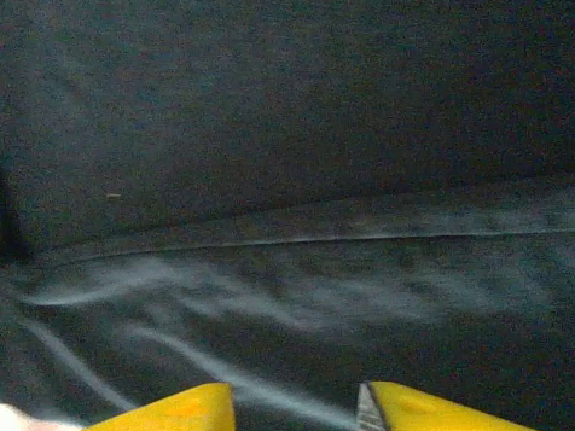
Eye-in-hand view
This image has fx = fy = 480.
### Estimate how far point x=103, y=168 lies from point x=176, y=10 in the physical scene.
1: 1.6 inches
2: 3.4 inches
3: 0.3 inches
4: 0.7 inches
2: 3.4 inches

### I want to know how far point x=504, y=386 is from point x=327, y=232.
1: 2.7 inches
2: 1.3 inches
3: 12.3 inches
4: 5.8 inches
1: 2.7 inches

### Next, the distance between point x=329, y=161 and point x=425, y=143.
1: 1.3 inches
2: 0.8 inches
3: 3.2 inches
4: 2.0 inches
1: 1.3 inches

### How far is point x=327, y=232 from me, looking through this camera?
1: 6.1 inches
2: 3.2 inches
1: 6.1 inches

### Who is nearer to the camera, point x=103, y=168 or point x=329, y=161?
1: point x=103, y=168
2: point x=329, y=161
2: point x=329, y=161

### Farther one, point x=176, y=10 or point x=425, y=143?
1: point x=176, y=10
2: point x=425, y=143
1: point x=176, y=10

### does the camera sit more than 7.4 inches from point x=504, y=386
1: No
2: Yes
1: No

